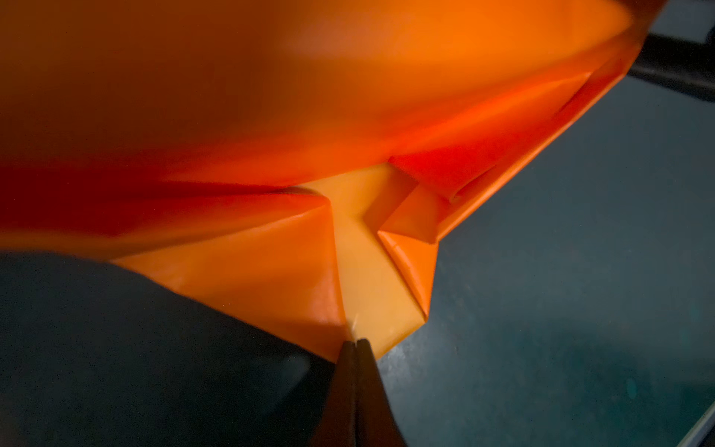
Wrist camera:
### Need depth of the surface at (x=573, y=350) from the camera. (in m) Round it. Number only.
0.14

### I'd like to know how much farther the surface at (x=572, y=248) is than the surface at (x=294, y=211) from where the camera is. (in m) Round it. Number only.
0.07

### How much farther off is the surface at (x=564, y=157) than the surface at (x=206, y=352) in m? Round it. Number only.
0.08

